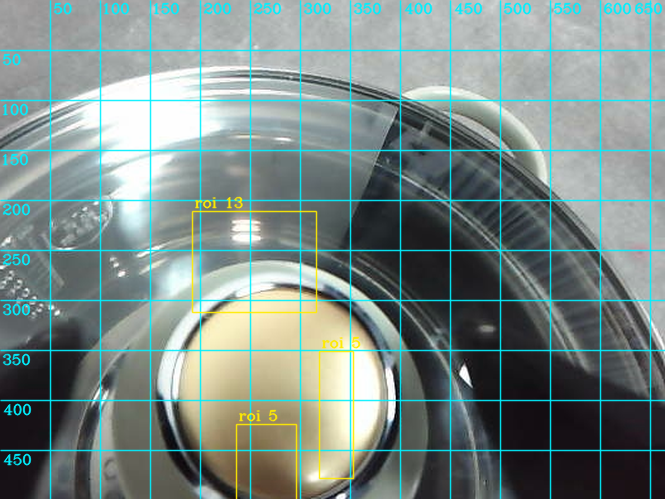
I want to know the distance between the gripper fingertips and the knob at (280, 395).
0.9 in
